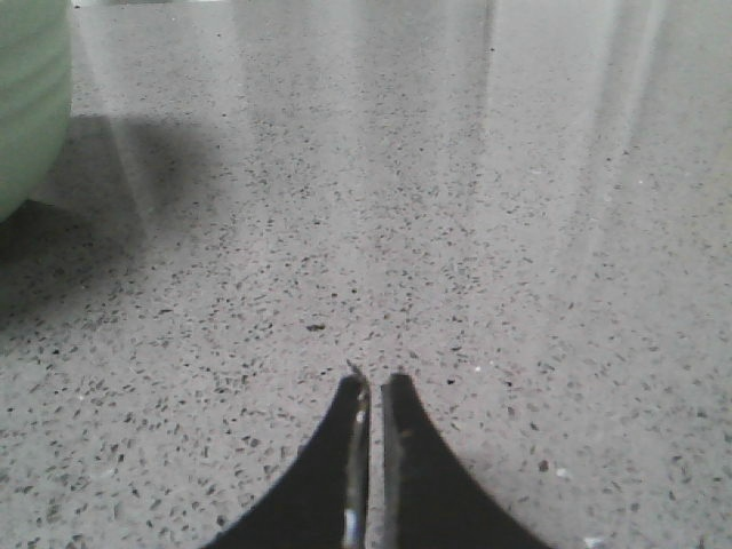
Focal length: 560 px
<question>So how much further back is pixel (460, 172) than pixel (32, 249), then?
A: 4.5 cm
B: 3.1 cm</question>
<answer>A</answer>
<question>What is the depth value of pixel (543, 451)?
A: 14.9 cm
B: 22.3 cm</question>
<answer>A</answer>
<question>how far away is pixel (132, 412) from pixel (543, 451)
A: 24.1 cm
B: 11.6 cm
C: 16.7 cm</question>
<answer>B</answer>
<question>At what distance from the camera does pixel (253, 418) appear?
A: 16.0 cm
B: 39.4 cm
C: 25.1 cm</question>
<answer>A</answer>
<question>From the camera, how far is pixel (122, 394)?
A: 27.1 cm
B: 16.8 cm
C: 10.4 cm</question>
<answer>B</answer>
